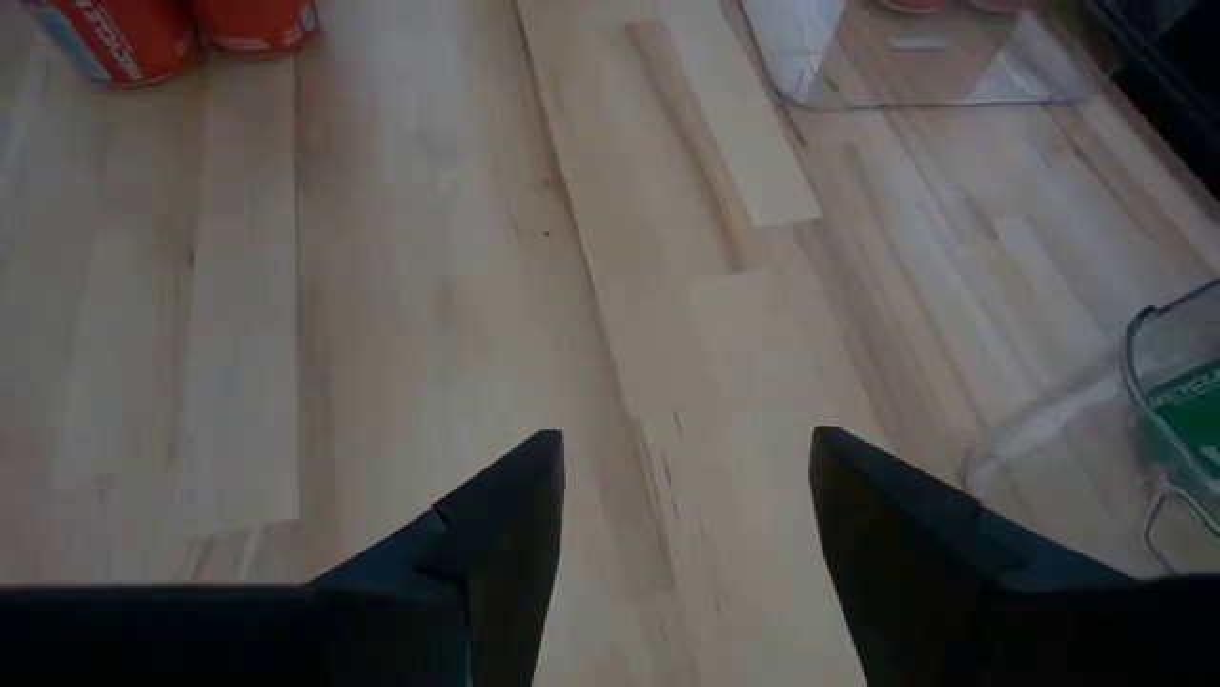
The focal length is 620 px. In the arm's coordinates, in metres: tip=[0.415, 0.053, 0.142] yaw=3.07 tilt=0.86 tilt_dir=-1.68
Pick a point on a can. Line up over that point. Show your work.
Can: pixel (128, 41)
Going straight down, the gripper lands at: (622, 581)
Offset right in the picture ≈ -0.260 m
Offset up in the picture ≈ 0.254 m
Picture right, in the arm's axes = (cos(yaw), sin(yaw)) = (cos(3.07), sin(3.07)) = (-0.997, 0.072)
Picture up, in the arm's axes = (-sin(yaw), cos(yaw)) = (-0.072, -0.997)
Move = offset right × picture right + offset up × picture up = -0.260 × (-0.997, 0.072) + 0.254 × (-0.072, -0.997) = (0.241, -0.272) m
Target = tip + move = (0.415, 0.053) + (0.241, -0.272) = (0.656, -0.219) m
Distance to move = √(0.241² + (-0.272)²) = 0.363 m
Lined up to begin with (within 0.02 m)? 0.363 ≥ 0.02, so no
